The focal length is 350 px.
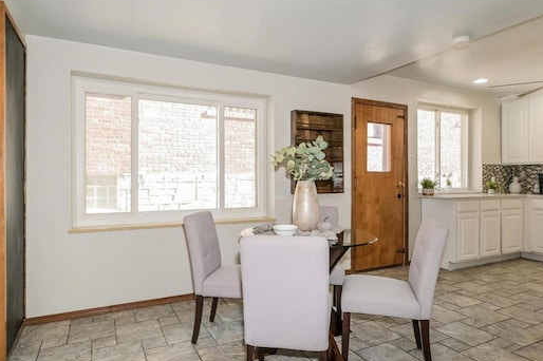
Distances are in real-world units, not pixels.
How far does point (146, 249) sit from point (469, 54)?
3644 millimetres

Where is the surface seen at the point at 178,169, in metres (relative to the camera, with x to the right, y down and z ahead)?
(-0.93, -0.11, 3.45)

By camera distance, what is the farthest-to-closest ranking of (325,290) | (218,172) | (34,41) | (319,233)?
(218,172), (34,41), (319,233), (325,290)

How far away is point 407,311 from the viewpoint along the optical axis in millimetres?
2104

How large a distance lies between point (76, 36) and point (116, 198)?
55.3 inches

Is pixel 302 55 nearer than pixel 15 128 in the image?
No

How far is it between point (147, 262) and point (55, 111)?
1.50 metres

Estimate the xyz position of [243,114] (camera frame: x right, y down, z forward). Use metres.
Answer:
(-0.31, -0.73, 3.79)

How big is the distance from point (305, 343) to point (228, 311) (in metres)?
1.41

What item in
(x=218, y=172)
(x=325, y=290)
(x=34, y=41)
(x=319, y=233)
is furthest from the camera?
(x=218, y=172)

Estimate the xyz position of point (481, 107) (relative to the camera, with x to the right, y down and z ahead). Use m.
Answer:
(3.15, -1.11, 5.26)

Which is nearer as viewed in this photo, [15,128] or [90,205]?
[15,128]

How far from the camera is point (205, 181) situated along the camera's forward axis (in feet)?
11.8

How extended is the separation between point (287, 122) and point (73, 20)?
2.18 meters

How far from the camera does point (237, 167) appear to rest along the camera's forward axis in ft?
12.3

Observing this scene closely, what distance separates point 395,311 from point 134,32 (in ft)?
8.78

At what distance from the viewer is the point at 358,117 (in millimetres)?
4294

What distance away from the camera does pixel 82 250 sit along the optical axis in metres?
2.93

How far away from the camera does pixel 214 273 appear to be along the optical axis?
8.52ft

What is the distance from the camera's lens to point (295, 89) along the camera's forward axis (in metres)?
3.89

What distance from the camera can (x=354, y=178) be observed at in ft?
13.9

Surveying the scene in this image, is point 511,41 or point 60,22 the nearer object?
point 60,22

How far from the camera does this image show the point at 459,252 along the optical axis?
14.4ft
